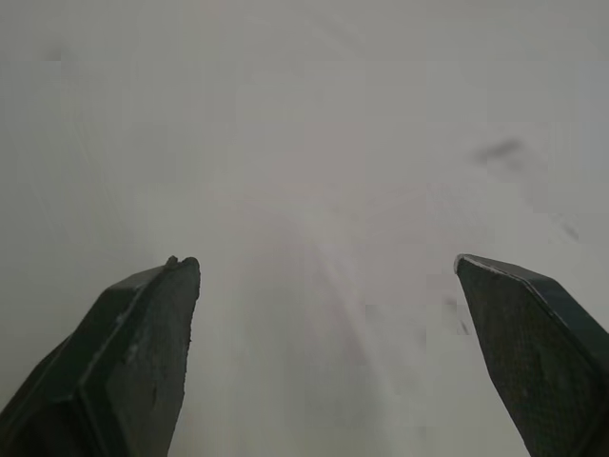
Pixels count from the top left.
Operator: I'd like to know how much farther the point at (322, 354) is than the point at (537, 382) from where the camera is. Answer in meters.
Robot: About 0.07 m
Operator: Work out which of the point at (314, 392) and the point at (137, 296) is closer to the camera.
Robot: The point at (137, 296)
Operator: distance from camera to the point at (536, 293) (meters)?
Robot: About 0.07 m
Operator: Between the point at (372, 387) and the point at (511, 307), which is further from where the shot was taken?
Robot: The point at (372, 387)
